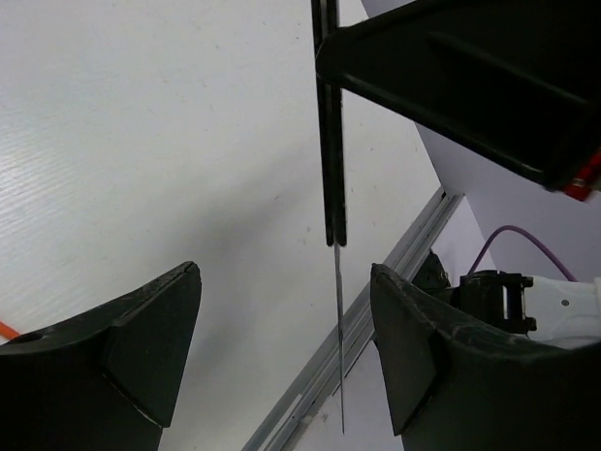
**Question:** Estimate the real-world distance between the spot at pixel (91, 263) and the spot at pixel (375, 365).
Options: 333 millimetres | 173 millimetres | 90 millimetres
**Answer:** 333 millimetres

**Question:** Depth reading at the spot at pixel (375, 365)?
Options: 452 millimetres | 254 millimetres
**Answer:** 452 millimetres

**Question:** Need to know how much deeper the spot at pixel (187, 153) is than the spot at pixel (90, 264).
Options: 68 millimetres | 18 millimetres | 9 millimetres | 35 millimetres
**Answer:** 68 millimetres

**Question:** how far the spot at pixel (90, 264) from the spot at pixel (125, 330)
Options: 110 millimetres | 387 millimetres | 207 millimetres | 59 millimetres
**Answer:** 207 millimetres

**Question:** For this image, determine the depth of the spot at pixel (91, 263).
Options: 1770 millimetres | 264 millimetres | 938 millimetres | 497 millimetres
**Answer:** 264 millimetres

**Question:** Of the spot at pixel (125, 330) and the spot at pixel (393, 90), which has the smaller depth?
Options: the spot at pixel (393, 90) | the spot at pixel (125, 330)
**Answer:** the spot at pixel (125, 330)

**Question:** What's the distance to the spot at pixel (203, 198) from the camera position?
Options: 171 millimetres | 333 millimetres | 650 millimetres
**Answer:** 333 millimetres

